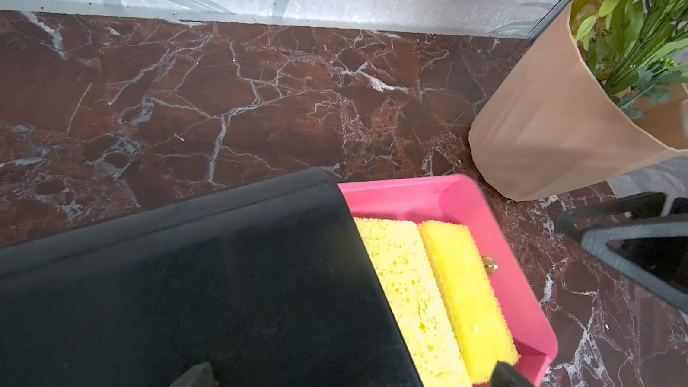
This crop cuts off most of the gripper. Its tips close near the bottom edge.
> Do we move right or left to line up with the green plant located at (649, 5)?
Right.
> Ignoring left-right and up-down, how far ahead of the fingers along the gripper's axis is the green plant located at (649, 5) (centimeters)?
26.5 centimeters.
